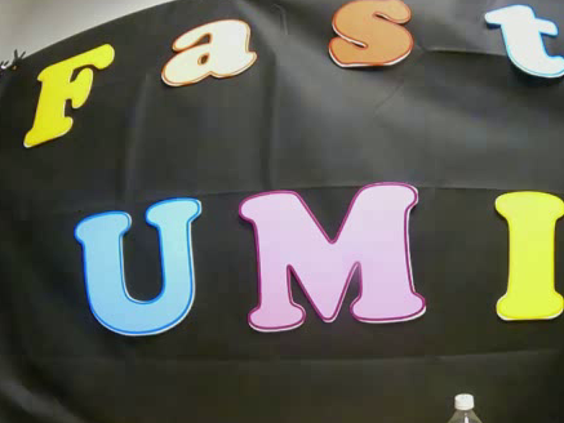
> Estimate the camera's range to the spot at (554, 81).
about 80 centimetres
> distance from the spot at (537, 421) to the spot at (141, 152)?
about 113 centimetres
> I want to know how far the spot at (305, 249) is from the spot at (505, 99).
about 57 centimetres
> At what distance from the camera does the spot at (505, 99) appear?
about 81 centimetres
> Distance of the spot at (554, 81) relative to the spot at (325, 271)?
about 72 centimetres
